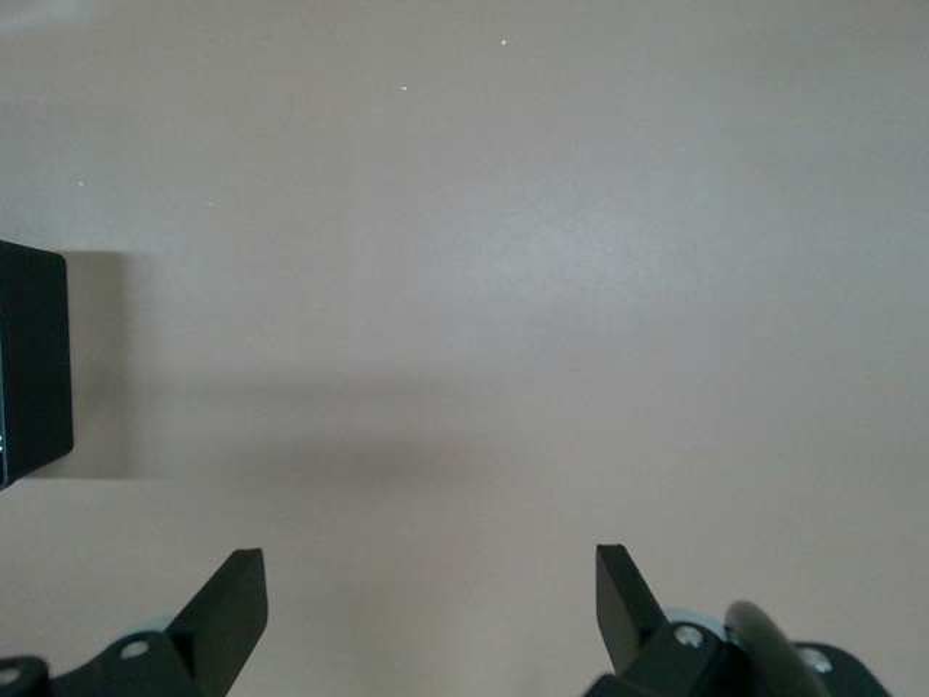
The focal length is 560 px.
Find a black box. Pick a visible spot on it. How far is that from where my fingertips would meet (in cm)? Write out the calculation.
Where the fingertips would meet: at (431, 555), depth ≈ 16.4 cm
Black box: at (37, 429), depth ≈ 55.5 cm
Ahead = object depth − fingertip depth = 55.5 − 16.4 = 39.1 cm
Right of the fingertips ≈ -41.9 cm
Down from the fingertips ≈ 1.8 cm
Total distance = √(ahead² + right² + down²) = √(39.1² + (-41.9)² + 1.8²) = 57.3 cm
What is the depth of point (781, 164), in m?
0.585
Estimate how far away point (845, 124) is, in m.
0.581
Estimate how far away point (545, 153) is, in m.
0.589
